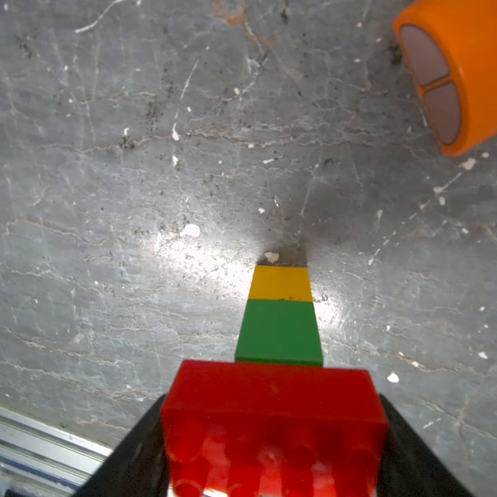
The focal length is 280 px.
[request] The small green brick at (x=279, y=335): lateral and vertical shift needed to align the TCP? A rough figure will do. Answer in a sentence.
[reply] The sideways and vertical offset from the gripper's axis to the small green brick at (x=279, y=335) is 0 cm to the right and 1 cm up.
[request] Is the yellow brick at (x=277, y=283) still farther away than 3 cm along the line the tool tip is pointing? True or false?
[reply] True.
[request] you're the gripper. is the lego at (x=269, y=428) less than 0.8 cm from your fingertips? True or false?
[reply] False.
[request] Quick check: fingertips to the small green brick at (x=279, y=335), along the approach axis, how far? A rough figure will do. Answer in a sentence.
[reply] The small green brick at (x=279, y=335) lies ahead of the gripper tips, along the gripper axis, by 2 cm.
